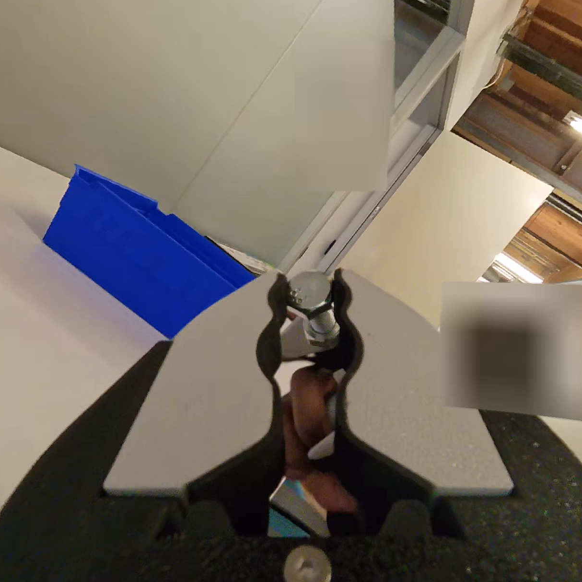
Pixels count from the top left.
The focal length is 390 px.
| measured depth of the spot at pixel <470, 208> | 2870 mm. |
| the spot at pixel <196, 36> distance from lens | 922 mm. |
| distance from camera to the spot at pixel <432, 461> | 65 mm. |
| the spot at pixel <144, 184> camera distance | 1074 mm. |
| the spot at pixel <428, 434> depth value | 71 mm. |
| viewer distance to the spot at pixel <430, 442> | 69 mm. |
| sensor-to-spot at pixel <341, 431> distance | 73 mm. |
